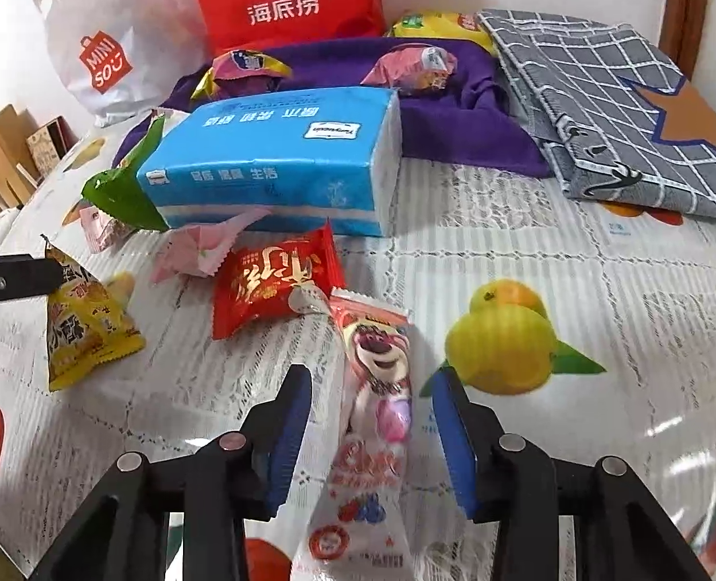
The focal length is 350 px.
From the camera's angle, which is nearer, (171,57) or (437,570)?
(437,570)

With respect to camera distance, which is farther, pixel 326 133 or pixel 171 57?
pixel 171 57

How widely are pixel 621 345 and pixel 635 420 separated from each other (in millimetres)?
40

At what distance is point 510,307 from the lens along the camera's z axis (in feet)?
0.526

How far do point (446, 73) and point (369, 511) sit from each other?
29.4 centimetres

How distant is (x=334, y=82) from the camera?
33.3cm

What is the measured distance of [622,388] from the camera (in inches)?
4.94

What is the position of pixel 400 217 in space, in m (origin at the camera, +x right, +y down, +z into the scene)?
(0.025, -0.043, 0.204)

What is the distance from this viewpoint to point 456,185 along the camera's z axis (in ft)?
0.710

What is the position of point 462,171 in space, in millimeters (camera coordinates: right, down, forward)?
(71, -81, 224)

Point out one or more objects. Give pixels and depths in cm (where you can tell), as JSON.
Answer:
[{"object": "blue tissue pack", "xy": [273, 165], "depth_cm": 16.3}, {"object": "bear-print candy packet", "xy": [374, 411]}]

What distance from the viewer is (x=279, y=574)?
0.339 feet

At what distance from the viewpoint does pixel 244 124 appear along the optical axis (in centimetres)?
18.2

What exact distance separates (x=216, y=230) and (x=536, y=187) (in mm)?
199

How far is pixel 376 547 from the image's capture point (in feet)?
0.267

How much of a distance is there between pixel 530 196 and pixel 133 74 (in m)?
0.512

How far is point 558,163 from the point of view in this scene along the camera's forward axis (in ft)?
0.674

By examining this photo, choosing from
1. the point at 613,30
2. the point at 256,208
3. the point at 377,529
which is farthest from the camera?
the point at 613,30
